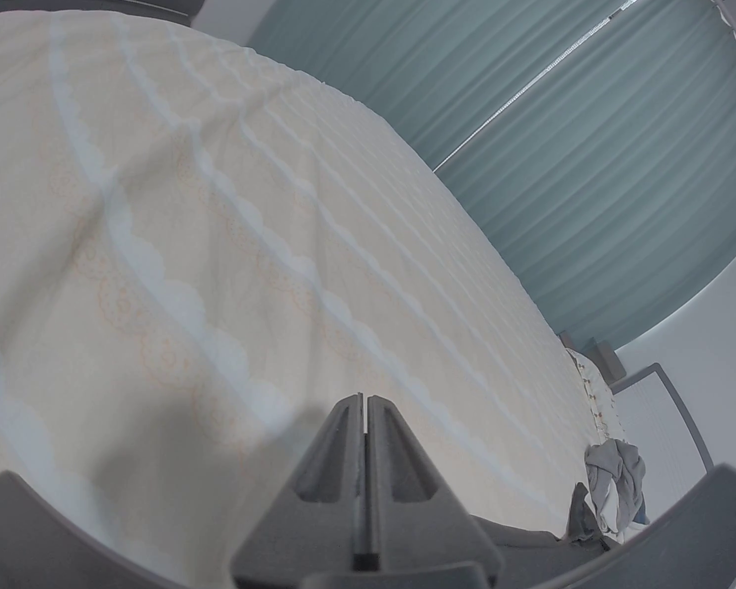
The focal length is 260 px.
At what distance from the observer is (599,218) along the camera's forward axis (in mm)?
1086

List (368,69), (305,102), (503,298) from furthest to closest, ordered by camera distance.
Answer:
(368,69)
(503,298)
(305,102)

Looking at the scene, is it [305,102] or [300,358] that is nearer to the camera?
[300,358]

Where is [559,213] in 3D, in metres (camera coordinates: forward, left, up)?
(1.164, -1.053, 0.422)

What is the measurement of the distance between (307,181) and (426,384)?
0.205 m

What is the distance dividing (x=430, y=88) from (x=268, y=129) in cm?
134.8

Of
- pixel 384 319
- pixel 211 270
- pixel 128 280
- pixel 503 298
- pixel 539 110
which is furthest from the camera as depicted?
pixel 539 110

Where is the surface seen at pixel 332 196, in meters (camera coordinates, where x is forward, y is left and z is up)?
(0.245, 0.036, 0.097)

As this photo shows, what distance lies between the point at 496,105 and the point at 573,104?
0.415 m

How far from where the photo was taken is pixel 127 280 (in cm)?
8.3

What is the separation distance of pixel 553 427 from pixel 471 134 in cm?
135.0

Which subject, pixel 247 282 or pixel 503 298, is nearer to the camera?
pixel 247 282

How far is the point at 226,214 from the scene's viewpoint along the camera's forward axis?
5.45 inches

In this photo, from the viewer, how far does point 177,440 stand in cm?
7.1

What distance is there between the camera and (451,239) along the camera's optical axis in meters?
0.497

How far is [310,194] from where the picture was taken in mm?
216

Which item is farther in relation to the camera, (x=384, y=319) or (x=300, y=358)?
(x=384, y=319)

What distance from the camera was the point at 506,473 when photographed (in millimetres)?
202

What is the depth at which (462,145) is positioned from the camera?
1195 mm

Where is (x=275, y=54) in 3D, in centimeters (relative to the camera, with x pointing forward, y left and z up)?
(129.9, 65.5, 167.7)

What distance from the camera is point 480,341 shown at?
314 mm

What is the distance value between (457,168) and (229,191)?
140.1 centimetres

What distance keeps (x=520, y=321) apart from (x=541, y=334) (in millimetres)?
271
